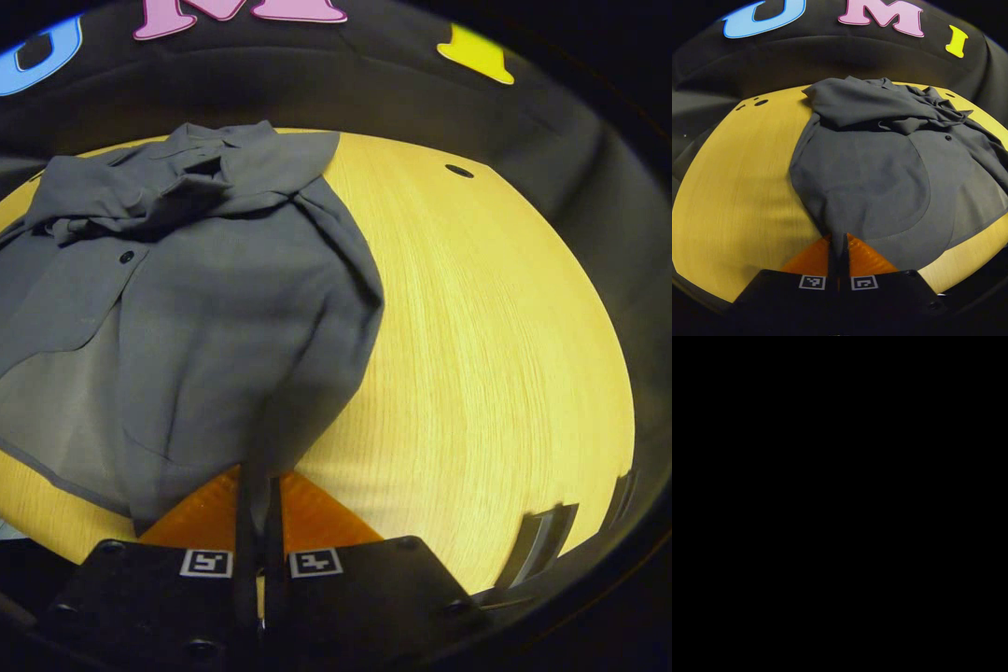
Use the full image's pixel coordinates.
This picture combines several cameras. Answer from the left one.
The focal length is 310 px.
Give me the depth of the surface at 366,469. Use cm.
14

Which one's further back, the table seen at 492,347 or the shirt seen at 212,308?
table

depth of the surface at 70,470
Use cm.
10

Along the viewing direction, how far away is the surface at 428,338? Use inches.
8

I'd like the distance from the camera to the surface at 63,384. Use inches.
5

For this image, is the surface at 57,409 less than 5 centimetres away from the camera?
No.

